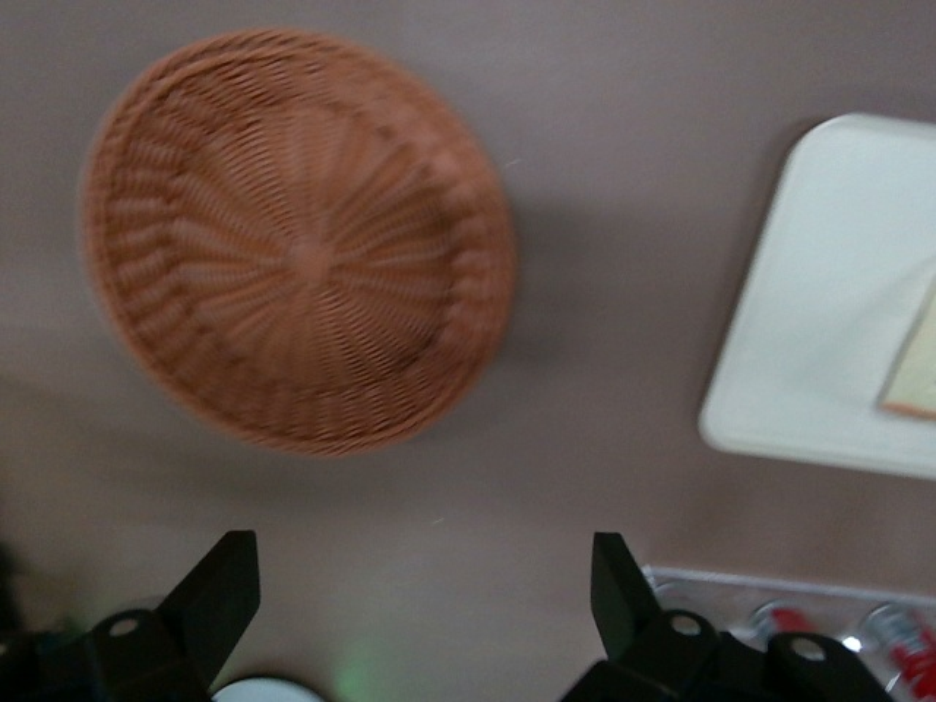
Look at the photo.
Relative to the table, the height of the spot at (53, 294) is 0 millimetres.
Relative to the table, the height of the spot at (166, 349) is 42 millimetres.
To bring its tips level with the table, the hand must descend 301 millimetres.
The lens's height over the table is 429 millimetres.
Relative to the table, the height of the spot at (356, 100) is 27 millimetres.
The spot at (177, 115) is 35 millimetres above the table.
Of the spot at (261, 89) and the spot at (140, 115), the spot at (261, 89) is lower.
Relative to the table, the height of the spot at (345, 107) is 18 millimetres.
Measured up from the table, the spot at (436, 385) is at 44 millimetres.
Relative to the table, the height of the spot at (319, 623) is 0 millimetres.
